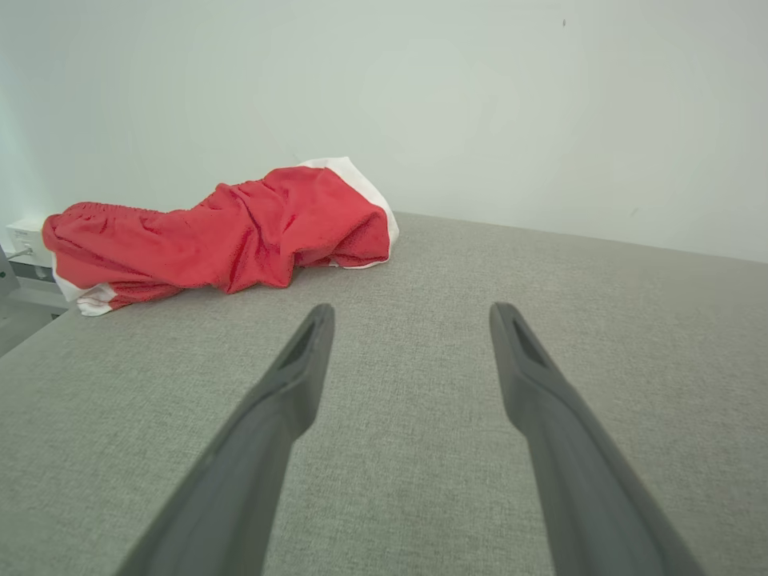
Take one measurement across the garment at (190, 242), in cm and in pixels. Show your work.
Real span ≈ 26.1 cm
Edge pixels: (53, 268), (390, 206)
Apparent span = √((390 - 53)² + (268 - 206)²) = 343 px
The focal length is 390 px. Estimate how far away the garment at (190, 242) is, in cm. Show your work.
Distance from the camera = focal length · real span / apparent span = 390 · 26.1 / 343 = 29.7 cm
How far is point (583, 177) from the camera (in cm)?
60.5
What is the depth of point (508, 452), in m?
0.208
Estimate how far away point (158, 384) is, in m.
0.231
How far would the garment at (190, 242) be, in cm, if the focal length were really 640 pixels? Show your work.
Distance from the camera = focal length · real span / apparent span = 640 · 26.1 / 343 = 48.7 cm
